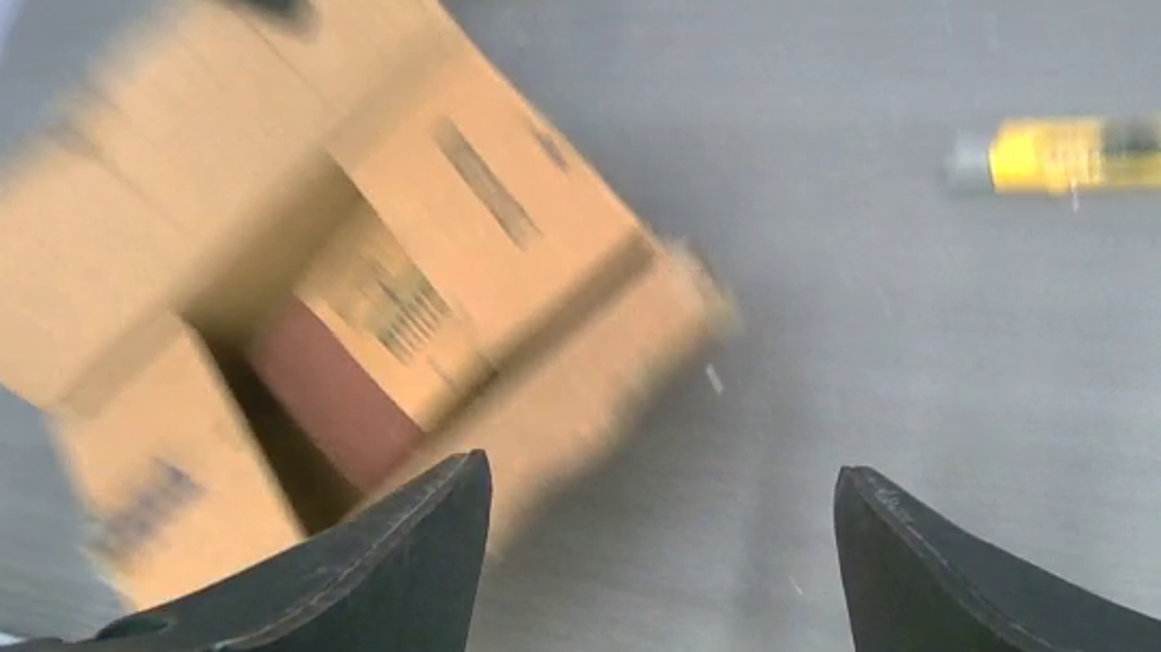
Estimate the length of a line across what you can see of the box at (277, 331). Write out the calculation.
Real size ≈ 23.6 cm
Endpoints: (93, 510), (519, 96)
Apparent size = √((519 − 93)² + (510 − 96)²) = 594 px
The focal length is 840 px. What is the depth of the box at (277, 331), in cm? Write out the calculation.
Distance = focal length × real size ÷ apparent size = 840 × 23.6 ÷ 594 = 33.4 cm
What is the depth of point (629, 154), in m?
0.411
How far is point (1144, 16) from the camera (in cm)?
35.7
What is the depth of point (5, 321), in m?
0.332
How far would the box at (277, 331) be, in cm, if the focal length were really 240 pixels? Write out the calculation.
Distance = focal length × real size ÷ apparent size = 240 × 23.6 ÷ 594 = 9.5 cm
